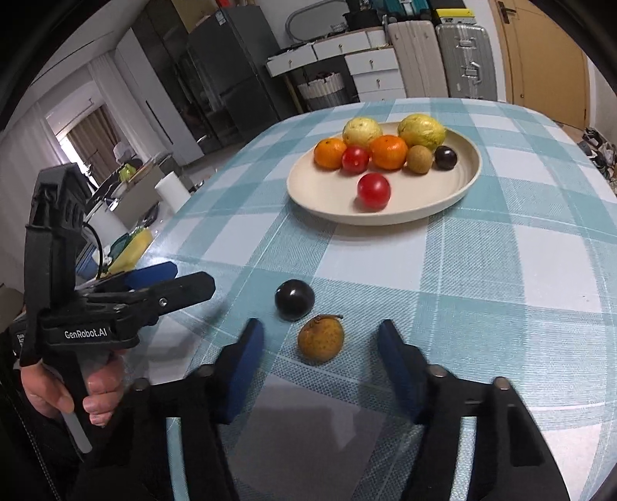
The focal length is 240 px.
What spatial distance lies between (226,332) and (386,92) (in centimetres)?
173.9

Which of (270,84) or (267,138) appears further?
(270,84)

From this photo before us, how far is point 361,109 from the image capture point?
1.375ft

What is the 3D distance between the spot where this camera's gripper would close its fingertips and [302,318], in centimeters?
2.9

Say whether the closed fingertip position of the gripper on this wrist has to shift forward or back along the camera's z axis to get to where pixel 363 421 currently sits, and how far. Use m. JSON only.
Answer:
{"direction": "back", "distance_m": 0.027}

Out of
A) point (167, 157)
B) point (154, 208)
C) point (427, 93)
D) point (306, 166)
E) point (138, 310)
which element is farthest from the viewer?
point (167, 157)

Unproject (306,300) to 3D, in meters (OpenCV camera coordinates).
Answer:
(-0.008, 0.021, 0.145)

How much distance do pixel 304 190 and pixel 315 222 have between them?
4.4 centimetres

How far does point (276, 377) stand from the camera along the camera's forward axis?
5.27 inches

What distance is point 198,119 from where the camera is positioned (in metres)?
2.021

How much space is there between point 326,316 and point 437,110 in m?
0.419

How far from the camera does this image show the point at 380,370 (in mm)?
117

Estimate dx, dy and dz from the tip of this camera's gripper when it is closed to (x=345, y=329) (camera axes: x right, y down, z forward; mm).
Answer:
(15, 2, 11)

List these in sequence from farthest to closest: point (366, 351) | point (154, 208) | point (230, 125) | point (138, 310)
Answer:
point (230, 125) → point (154, 208) → point (366, 351) → point (138, 310)

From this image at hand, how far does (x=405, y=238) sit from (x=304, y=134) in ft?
1.138

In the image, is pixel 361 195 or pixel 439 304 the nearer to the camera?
pixel 439 304

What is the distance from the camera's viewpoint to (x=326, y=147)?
240 mm

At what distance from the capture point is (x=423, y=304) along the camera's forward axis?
132mm

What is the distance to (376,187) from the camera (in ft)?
0.573

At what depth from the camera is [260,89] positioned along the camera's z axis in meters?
1.484

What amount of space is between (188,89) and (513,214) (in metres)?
2.845

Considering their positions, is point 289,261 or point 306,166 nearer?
point 289,261

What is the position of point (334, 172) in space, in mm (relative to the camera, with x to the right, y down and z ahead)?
(17, -108, 255)

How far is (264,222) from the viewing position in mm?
245

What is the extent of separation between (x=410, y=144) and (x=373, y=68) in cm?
152.5

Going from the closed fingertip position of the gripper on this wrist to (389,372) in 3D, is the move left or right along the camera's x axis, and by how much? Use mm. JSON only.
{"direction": "right", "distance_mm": 29}

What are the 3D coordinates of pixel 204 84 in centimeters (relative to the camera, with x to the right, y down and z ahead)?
(-114.1, -181.7, 162.0)
